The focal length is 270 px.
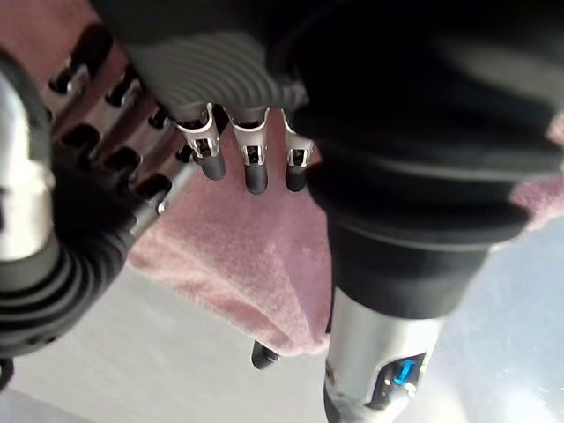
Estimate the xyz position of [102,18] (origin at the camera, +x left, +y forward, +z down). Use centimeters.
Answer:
(4.3, 6.1, -4.6)

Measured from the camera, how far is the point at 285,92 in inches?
2.74

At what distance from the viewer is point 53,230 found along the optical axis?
84 mm

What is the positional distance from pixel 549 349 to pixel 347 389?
30.9cm

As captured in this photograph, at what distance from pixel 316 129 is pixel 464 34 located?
32 millimetres

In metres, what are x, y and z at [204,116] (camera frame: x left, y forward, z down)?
(0.033, 0.103, -0.040)

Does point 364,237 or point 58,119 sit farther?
point 58,119

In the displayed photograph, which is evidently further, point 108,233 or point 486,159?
point 108,233

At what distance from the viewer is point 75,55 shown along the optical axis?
133 millimetres

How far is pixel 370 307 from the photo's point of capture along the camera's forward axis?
76 mm

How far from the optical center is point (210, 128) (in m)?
0.116

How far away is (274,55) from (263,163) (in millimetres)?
89

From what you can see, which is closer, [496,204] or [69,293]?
[496,204]

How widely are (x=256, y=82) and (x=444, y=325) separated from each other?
29.9 centimetres

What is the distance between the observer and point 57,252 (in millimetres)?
83

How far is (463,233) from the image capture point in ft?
0.182

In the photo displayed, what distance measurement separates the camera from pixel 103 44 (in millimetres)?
132

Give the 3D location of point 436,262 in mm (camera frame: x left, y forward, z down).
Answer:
(-34, 61, 10)

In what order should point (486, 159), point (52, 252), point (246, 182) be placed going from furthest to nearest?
1. point (246, 182)
2. point (52, 252)
3. point (486, 159)

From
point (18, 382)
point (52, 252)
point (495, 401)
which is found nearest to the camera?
point (52, 252)

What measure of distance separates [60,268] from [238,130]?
86mm

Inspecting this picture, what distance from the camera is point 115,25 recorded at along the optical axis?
0.198 feet

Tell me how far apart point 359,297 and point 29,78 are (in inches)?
4.17
